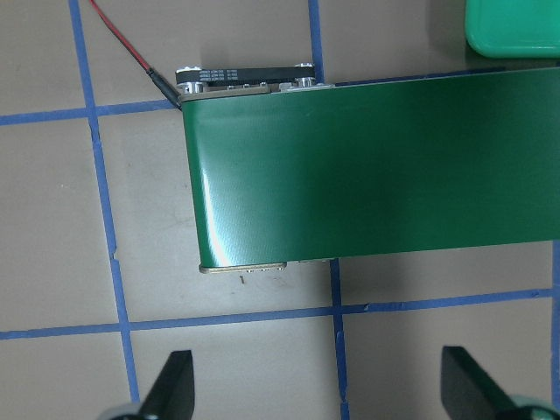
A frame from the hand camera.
Query: What lateral and vertical jog brings the TCP onto the line toward the black connector seen at (x=168, y=89)?
Result: 13.0 centimetres to the left / 15.2 centimetres up
Query: tcp to the black connector seen at (x=168, y=89) along the approach axis, how far
Result: 27.0 centimetres
